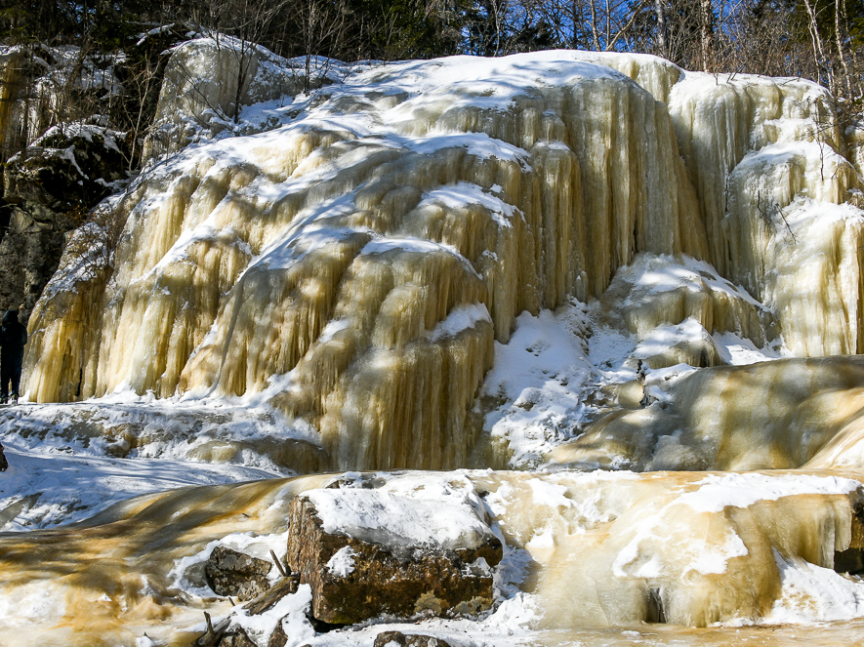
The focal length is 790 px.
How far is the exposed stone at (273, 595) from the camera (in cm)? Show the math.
Endpoints: (245, 609), (299, 577)
True size ≈ 37.3 cm
Size in pixels = √((299 - 245)² + (609 - 577)²) = 63 px
Depth = focal length · true size / size in pixels = 790 · 37.3 / 63 = 467.7 cm
